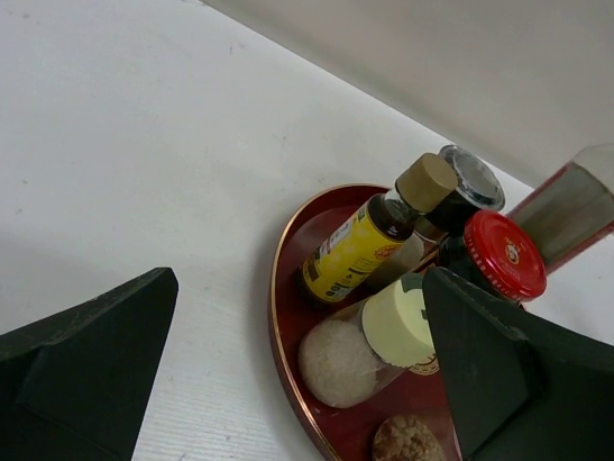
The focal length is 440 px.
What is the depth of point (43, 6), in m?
0.389
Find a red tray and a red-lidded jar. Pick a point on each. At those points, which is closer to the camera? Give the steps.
Red tray: pixel (344, 433), depth: about 30.2 cm
Red-lidded jar: pixel (493, 255), depth: about 26.7 cm
Depths: 26.7 < 30.2
Closer to the camera: red-lidded jar
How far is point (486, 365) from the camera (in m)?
0.096
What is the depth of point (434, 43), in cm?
57.3
